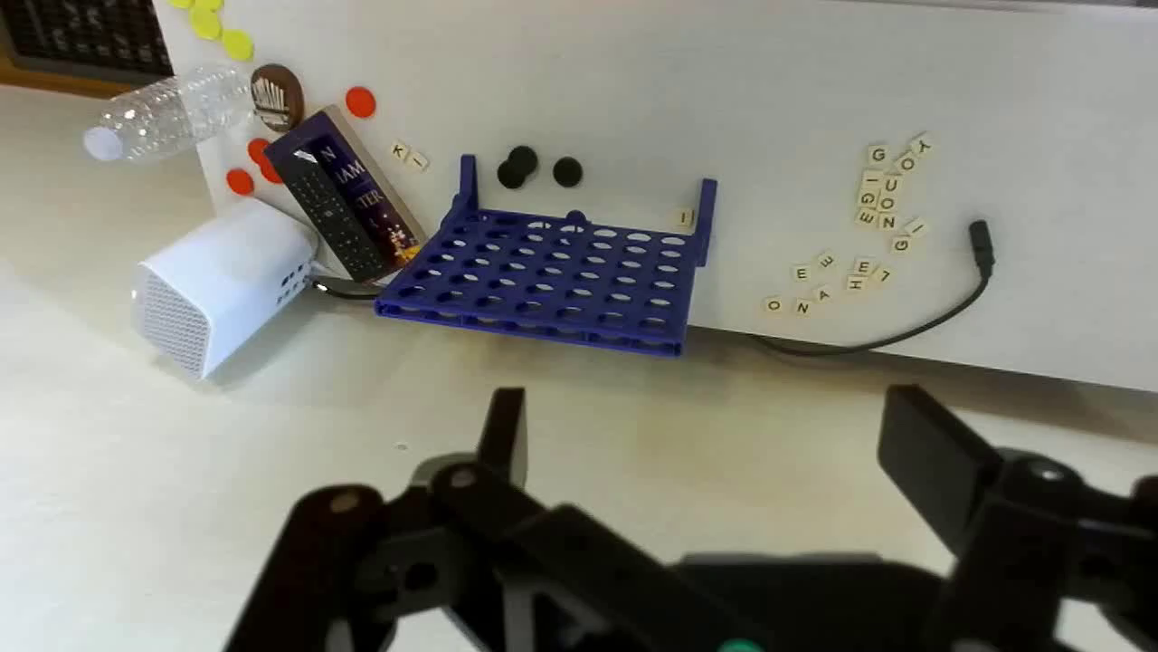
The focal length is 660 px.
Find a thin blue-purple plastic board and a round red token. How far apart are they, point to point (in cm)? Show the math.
Thin blue-purple plastic board: pixel (564, 279), depth ~ 60.7 cm
Round red token: pixel (359, 98), depth ~ 72.6 cm
Gap across the image ~ 30.8 cm
Depth gap = 72.6 - 60.7 = 11.9 cm
Total distance = sqrt(gap across the image**2 + depth gap**2) = sqrt(30.8**2 + 11.9**2) = 33.0 cm
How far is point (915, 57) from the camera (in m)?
0.599
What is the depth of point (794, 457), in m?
0.683
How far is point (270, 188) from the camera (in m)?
0.806
